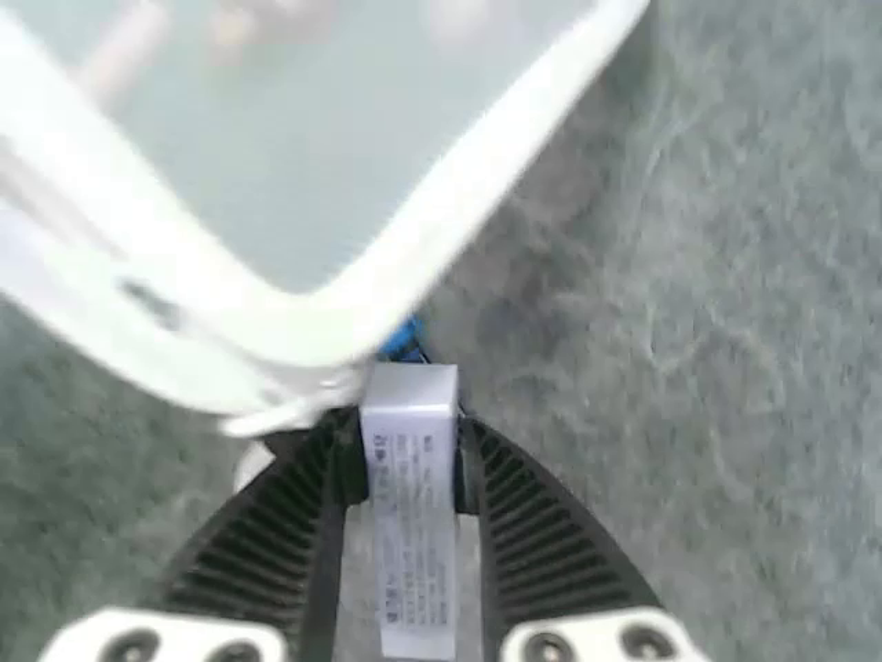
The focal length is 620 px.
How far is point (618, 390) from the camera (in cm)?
22.3
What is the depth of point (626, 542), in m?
0.224
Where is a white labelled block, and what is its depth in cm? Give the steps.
Position in the image: (411, 531)
Endpoints: (373, 511), (453, 511)
Span in the image = 453 - 373 = 80 px
True span ≈ 1.7 cm
Depth = focal length * true span / span in the image = 620 * 1.7 / 80 = 13.2 cm
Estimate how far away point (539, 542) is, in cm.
9.6
